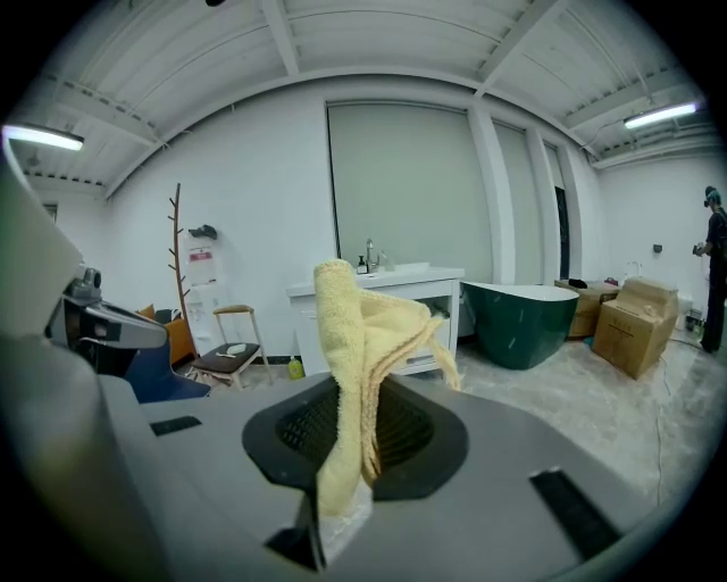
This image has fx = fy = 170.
Measured from the camera, the spot at (310, 427) is 7cm away.
The spot at (224, 321) is at a depth of 140cm.
In this image, the depth of the spot at (361, 377) is roughly 9cm.
